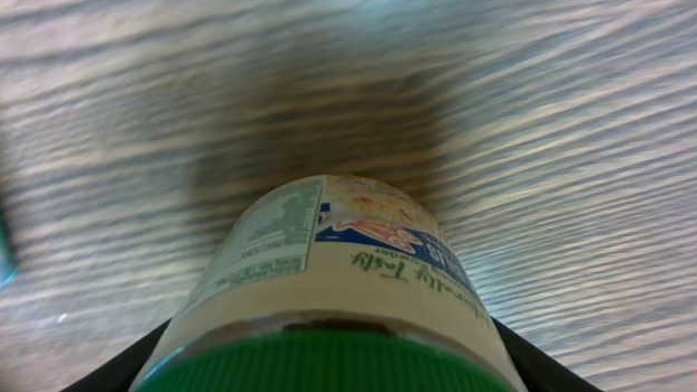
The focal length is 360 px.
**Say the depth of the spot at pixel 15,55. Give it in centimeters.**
Estimated at 8.9 centimeters.

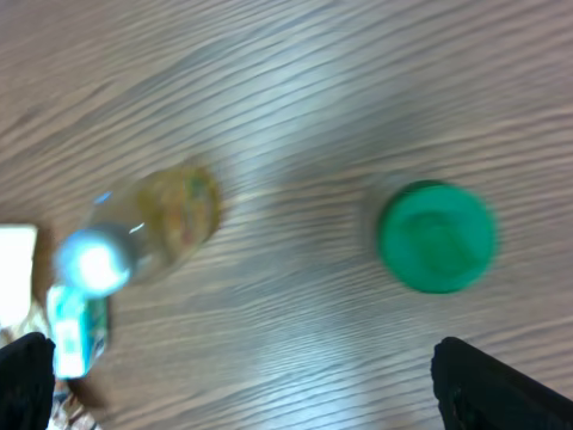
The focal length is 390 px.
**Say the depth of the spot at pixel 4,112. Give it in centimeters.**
Estimated at 30.8 centimeters.

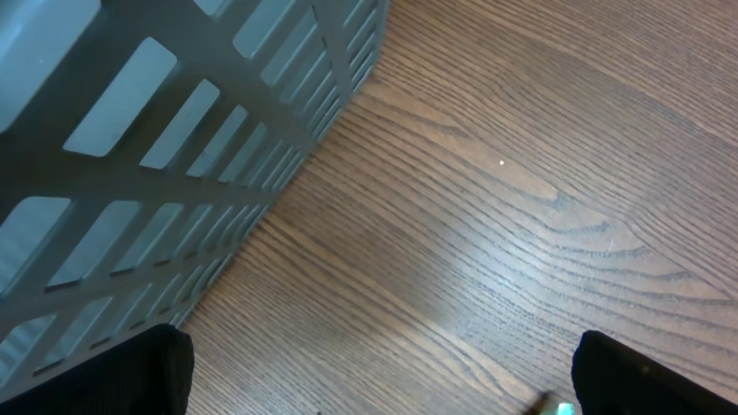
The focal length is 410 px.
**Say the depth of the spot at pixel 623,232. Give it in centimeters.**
Estimated at 27.1 centimeters.

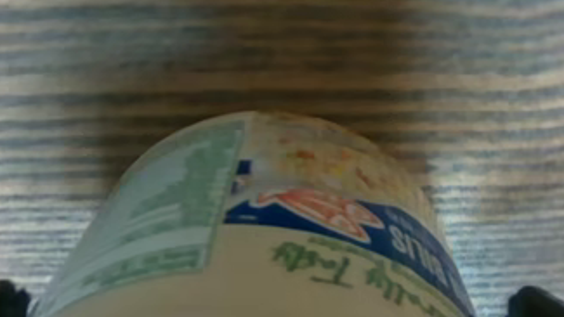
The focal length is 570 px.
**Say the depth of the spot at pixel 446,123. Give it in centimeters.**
Estimated at 10.4 centimeters.

